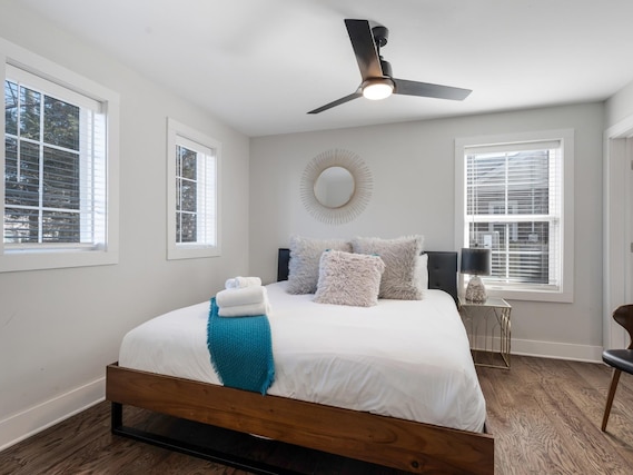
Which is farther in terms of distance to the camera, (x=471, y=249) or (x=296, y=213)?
(x=296, y=213)

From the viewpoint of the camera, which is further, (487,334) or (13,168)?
(487,334)

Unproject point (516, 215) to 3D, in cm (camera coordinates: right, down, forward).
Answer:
(206, -23, 307)

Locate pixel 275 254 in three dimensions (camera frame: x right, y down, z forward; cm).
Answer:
(-50, 21, 388)

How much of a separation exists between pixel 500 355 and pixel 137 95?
3973 mm

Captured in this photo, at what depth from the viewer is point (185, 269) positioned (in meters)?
3.02

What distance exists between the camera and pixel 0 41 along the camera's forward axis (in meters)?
1.73

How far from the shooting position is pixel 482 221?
10.5 ft

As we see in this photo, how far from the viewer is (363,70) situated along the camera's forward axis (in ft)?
5.71

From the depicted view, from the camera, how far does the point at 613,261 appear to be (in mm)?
2620

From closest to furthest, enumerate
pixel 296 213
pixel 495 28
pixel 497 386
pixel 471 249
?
pixel 495 28, pixel 497 386, pixel 471 249, pixel 296 213

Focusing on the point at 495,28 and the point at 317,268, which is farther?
the point at 317,268

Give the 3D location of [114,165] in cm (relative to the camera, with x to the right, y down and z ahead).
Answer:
(-145, -52, 232)

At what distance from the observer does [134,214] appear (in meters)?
2.49

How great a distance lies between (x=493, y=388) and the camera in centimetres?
230

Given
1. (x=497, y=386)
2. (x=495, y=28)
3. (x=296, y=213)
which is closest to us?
(x=495, y=28)

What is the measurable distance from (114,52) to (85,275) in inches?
61.4

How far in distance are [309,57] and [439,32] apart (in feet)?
2.83

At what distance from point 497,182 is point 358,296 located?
6.80 ft

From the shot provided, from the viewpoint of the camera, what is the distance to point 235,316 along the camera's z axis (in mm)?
1791

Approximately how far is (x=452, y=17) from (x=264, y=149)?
263cm

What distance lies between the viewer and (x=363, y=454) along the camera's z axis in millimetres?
1341

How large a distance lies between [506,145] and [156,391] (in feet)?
11.7
